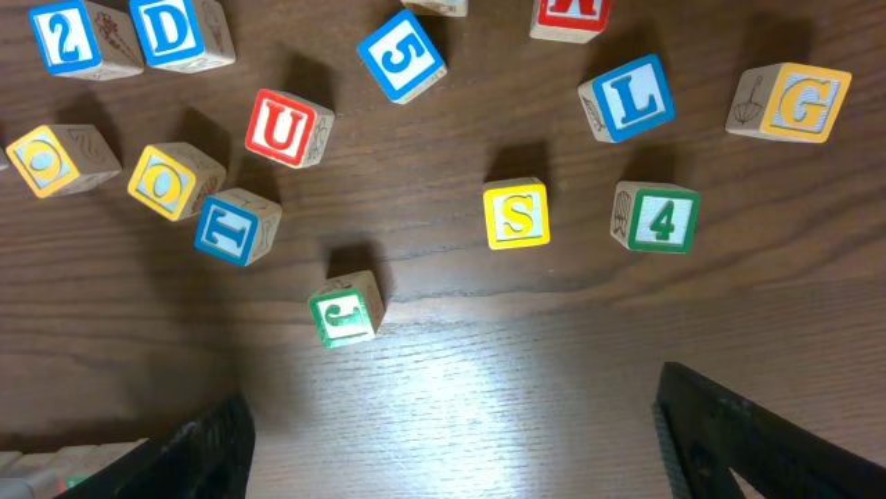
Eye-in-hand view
To grasp the red-faced cube seen at (291, 125), the gripper must open about 1.5 in.
The yellow cube seen at (515, 198) is approximately 1.2 in in width.
The z-distance from the camera to the yellow cube seen at (515, 198) is 8.5 in.
